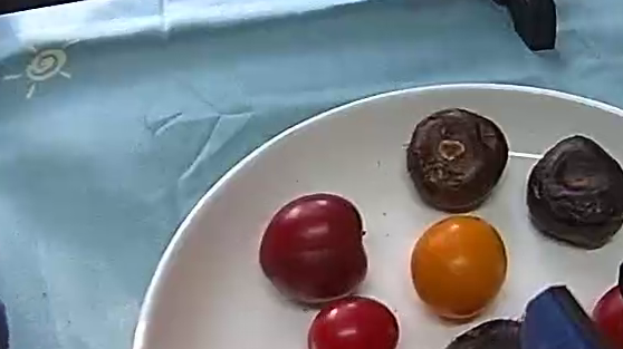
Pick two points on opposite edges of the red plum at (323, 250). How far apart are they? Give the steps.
Actual size ≈ 3.8 cm
Endpoints: (258, 257), (364, 246)
Size in pixels = √((364 - 258)² + (257 - 246)²) = 107 px
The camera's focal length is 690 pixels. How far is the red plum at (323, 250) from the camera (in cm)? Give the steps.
Distance from the camera = focal length × actual size / size in pixels = 690 × 3.8 / 107 = 24.5 cm
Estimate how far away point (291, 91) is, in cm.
34.6
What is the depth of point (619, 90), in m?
0.333
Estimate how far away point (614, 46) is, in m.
0.361
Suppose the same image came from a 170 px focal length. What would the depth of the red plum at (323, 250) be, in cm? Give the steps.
Distance from the camera = focal length × actual size / size in pixels = 170 × 3.8 / 107 = 6.0 cm
